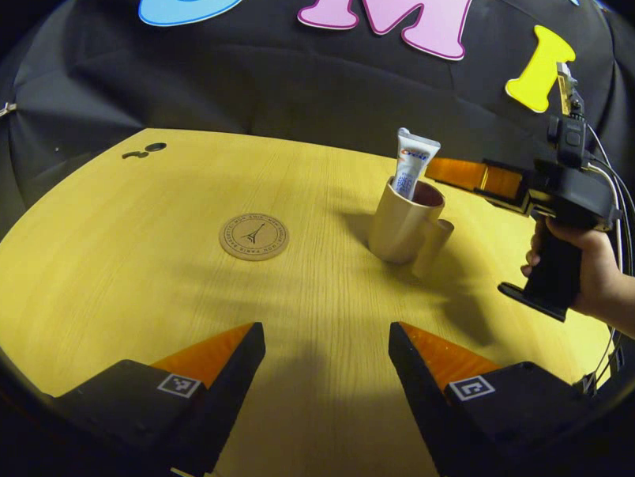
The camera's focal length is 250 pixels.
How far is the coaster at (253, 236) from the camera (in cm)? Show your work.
Real span ≈ 9.1 cm
Edges: (219, 236), (288, 236)
Span in the image = 288 - 219 = 69 px
Depth = focal length · real span / span in the image = 250 · 9.1 / 69 = 33.0 cm
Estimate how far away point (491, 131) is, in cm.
52.0
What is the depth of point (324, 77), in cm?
46.0
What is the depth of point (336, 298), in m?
0.264
